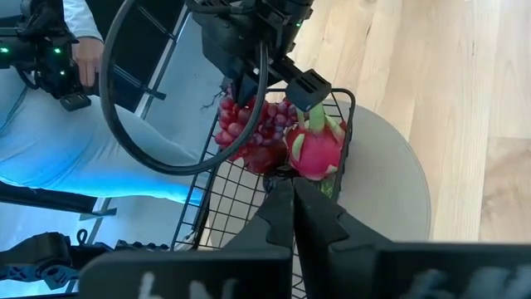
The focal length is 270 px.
Where in the image do you see a dragon fruit, and how far from the camera (in meters)? Not visible? Then just say "N/A".
=> (x=316, y=149), 0.36 metres
How far is it, along the gripper's heading, from the fingertips to the basket near (x=241, y=199)? (in meters) A rough figure will do. Not visible? Then just say "N/A".
=> 0.35 metres
